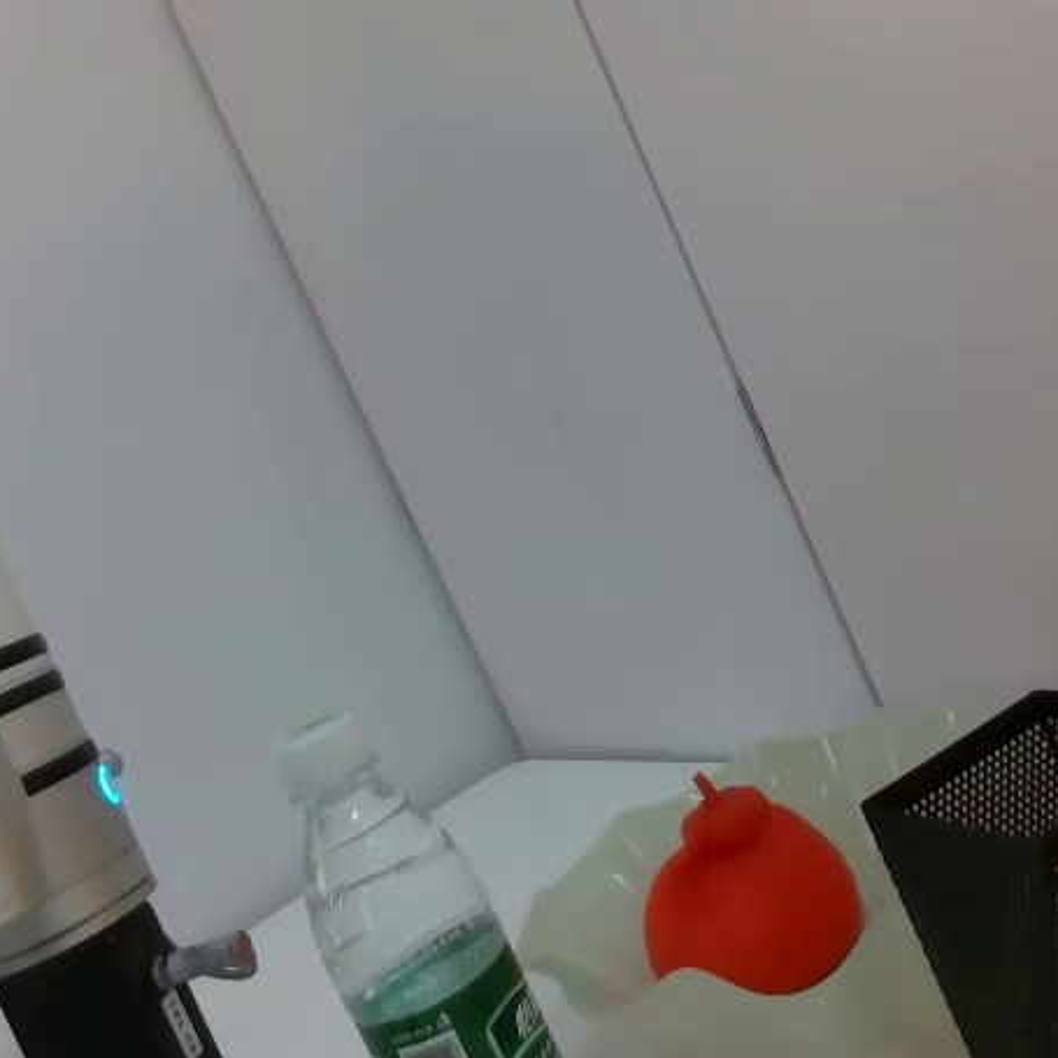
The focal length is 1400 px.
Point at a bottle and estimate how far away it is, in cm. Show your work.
Position in the image: (422, 954)
Endpoints: (328, 968), (484, 890)
Apparent size = √((484 − 328)² + (968 − 890)²) = 174 px
Real size ≈ 5.8 cm
Depth = focal length × real size / apparent size = 1400 × 5.8 / 174 = 46.7 cm
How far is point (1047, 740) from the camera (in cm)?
41.6
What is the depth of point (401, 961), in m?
0.469
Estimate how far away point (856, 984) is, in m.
0.508
